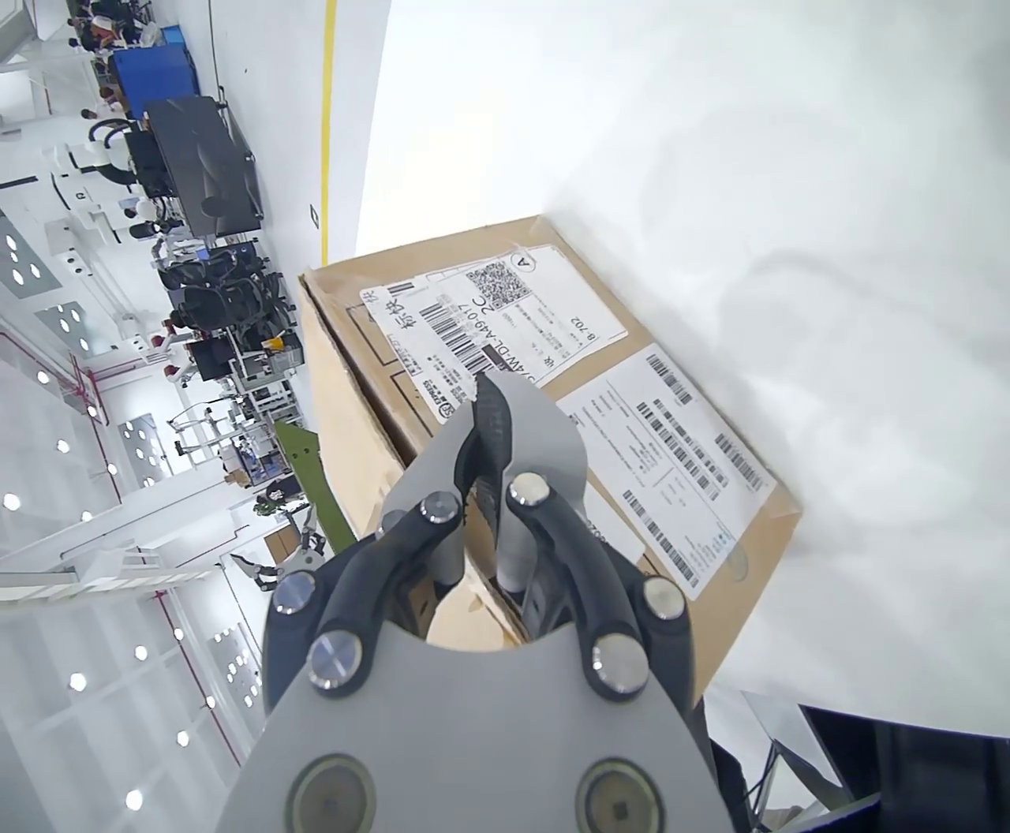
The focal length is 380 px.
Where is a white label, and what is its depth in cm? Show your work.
Location: (685, 481)
Opposite edges: (604, 373), (734, 543)
Apparent size = sqrt((734 - 604)**2 + (543 - 373)**2) = 214 px
Physical size ~ 10.0 cm
Distance = focal length * physical size / apparent size = 380 * 10.0 / 214 = 17.8 cm
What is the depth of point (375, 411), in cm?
15.7
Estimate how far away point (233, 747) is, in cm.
521.8
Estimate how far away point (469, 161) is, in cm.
27.9
